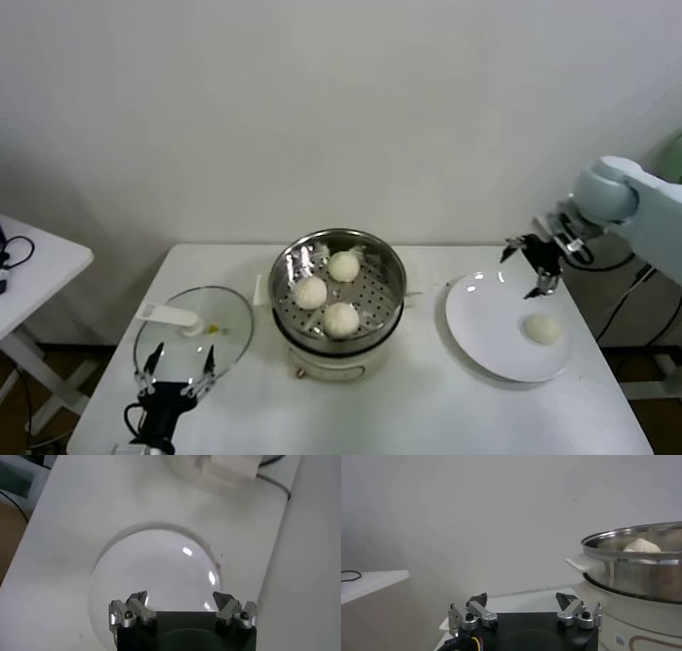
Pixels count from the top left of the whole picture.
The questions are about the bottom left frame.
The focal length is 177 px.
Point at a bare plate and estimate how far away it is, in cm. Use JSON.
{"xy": [155, 567], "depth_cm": 42.7}
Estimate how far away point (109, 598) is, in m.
0.398
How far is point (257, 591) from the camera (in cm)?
49.8
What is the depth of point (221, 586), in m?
0.475
